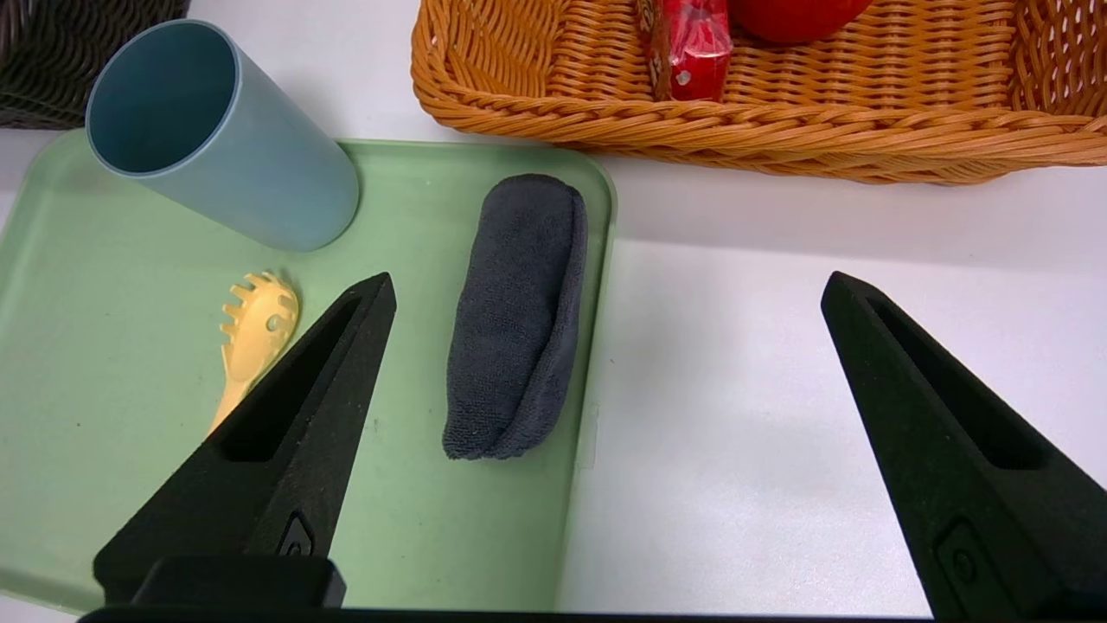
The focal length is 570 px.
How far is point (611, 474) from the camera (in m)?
0.261
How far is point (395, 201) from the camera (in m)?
0.319
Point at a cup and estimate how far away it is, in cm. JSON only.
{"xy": [215, 147], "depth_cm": 21.4}
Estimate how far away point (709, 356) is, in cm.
27.0
